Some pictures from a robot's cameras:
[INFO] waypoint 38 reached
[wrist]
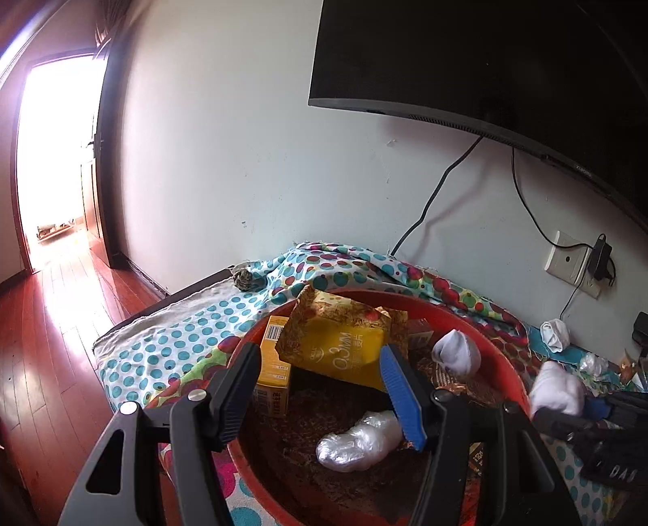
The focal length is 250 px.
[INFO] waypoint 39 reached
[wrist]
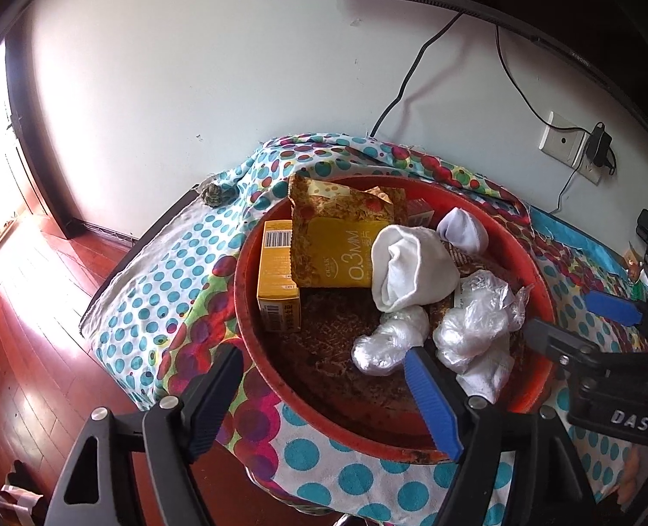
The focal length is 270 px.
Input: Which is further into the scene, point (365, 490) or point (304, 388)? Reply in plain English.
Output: Point (304, 388), I'd say.
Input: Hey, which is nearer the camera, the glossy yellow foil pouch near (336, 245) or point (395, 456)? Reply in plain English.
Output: Point (395, 456) is in front.
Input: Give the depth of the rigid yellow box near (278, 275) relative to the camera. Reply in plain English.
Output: That's 193 mm.
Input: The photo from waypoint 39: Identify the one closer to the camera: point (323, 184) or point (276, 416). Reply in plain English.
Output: The nearer one is point (276, 416).
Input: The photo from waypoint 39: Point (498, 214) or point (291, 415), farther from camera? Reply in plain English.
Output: Point (498, 214) lies farther out.
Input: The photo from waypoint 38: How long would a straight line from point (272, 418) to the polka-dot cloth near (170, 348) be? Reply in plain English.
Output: Just about 338 mm.
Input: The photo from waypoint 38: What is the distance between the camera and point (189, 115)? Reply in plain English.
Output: That's 637 mm.
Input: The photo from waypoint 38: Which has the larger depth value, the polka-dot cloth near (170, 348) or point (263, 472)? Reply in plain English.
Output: The more distant is the polka-dot cloth near (170, 348).
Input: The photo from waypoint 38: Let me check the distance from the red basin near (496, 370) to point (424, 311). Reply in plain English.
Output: They're about 134 mm apart.
